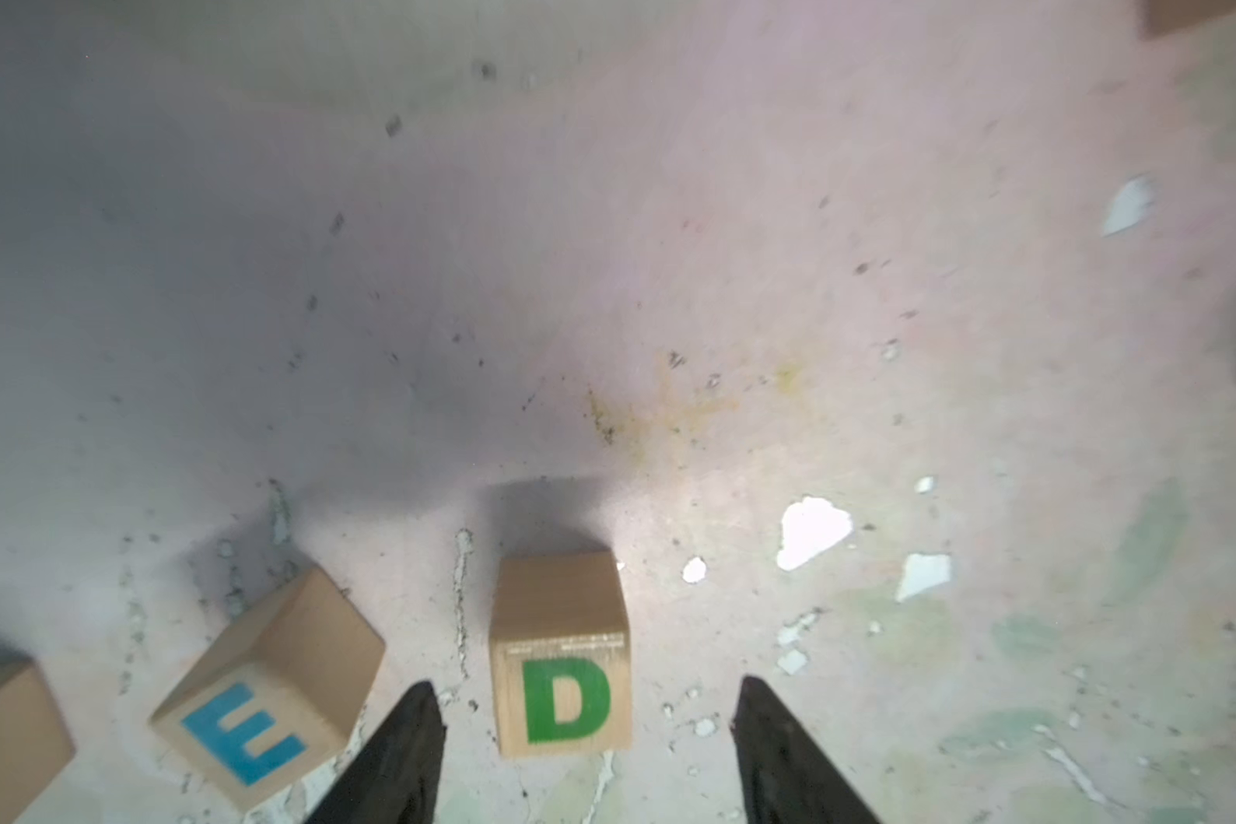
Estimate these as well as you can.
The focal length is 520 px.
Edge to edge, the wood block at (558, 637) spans 3 centimetres.
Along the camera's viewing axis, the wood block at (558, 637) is 11 centimetres out.
